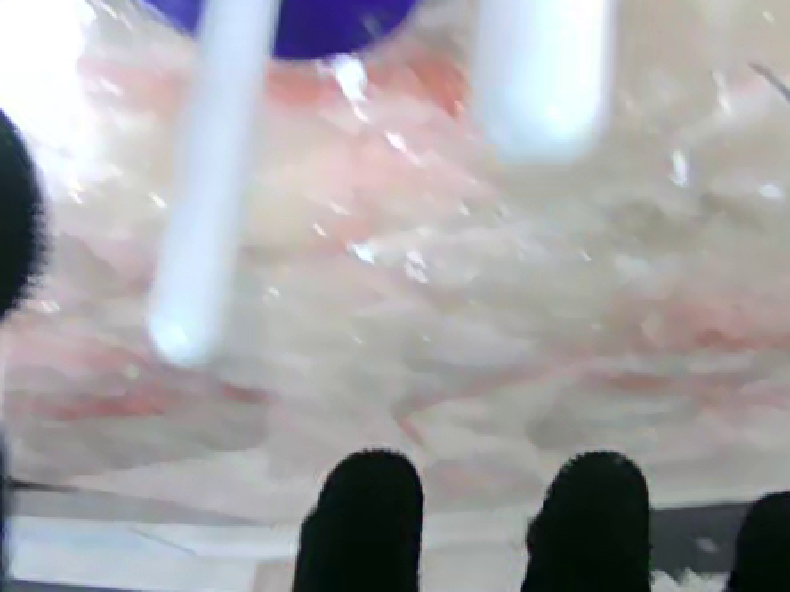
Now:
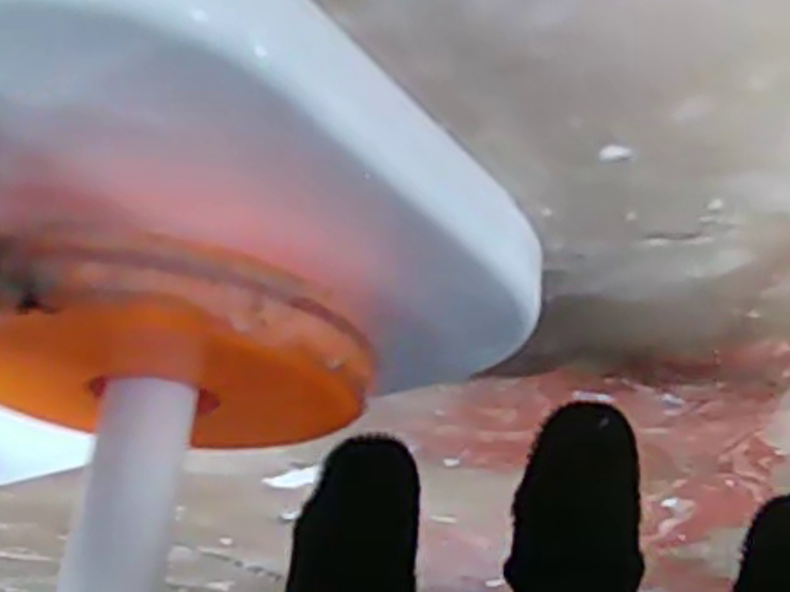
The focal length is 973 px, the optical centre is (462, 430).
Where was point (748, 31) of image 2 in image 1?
out of view
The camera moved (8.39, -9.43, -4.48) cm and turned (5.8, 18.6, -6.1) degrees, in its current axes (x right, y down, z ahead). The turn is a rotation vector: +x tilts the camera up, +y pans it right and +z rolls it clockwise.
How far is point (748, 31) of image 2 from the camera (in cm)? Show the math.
Same point in image 1: out of view, so can't triangulate
Depth ≈ 9.7 cm
